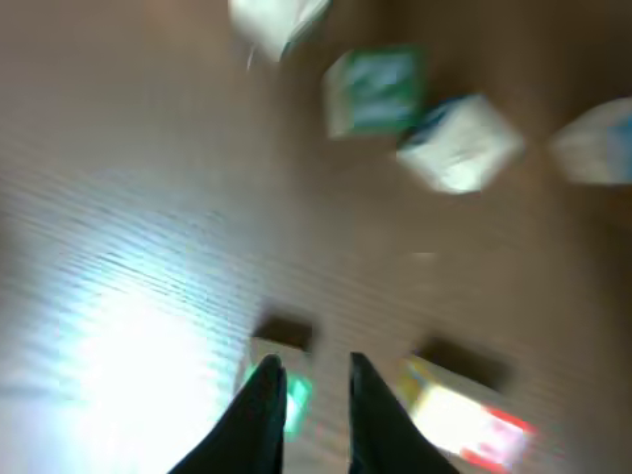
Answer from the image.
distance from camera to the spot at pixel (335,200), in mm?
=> 192 mm.
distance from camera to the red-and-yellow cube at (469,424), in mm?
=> 194 mm.
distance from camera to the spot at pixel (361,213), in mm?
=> 195 mm.
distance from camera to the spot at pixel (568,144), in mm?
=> 203 mm.
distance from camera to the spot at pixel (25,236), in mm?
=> 175 mm.
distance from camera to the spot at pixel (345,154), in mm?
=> 189 mm.
